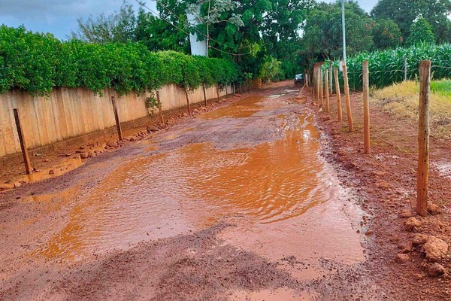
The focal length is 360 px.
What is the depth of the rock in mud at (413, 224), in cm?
400.4
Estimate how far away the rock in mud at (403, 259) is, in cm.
346.9
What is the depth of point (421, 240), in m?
3.600
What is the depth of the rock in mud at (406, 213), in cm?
431.6
